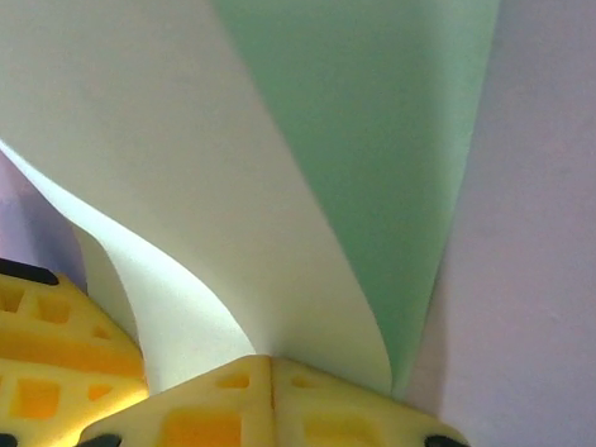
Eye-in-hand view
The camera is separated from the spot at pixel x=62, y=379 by 120 millimetres.
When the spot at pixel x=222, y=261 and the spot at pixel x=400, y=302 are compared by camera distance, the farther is the spot at pixel x=222, y=261.
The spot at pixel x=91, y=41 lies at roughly 96 millimetres from the camera.
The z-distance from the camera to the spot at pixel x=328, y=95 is 65 millimetres.
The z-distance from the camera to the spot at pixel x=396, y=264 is 68 millimetres.
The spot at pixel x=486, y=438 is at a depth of 67 millimetres.
